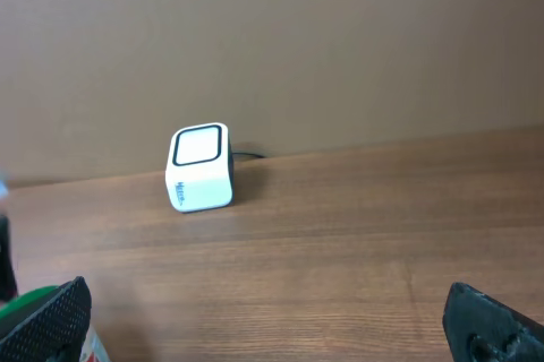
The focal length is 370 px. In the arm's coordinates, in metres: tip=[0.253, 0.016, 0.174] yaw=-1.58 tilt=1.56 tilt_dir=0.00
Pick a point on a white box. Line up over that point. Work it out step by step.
White box: at (201, 166)
Going straight down, the gripper lands: below the image
Gap right in the image ≈ -0.118 m
Gap up in the image ≈ 0.385 m
Image right, in the arm's axes = (cos(yaw), sin(yaw)) = (cos(-1.58), sin(-1.58)) = (-0.009, -1.000)
Image up, in the arm's axes = (-sin(yaw), cos(yaw)) = (1.000, -0.009)
Move = gap right · image right + gap up · image up = -0.118 · (-0.009, -1.000) + 0.385 · (1.000, -0.009) = (0.386, 0.115) m
Goal = tip + move = (0.253, 0.016) + (0.386, 0.115) = (0.639, 0.131) m
Distance to move = √(0.386² + 0.115²) = 0.403 m
Lined up to begin with (within 0.02 m)? 0.403 ≥ 0.02, so no
